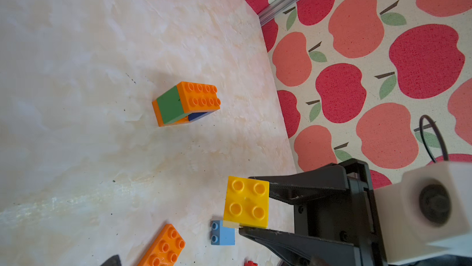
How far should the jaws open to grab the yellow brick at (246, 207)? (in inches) 1.2 in
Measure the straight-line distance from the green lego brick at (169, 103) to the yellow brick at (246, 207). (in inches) 6.1 in
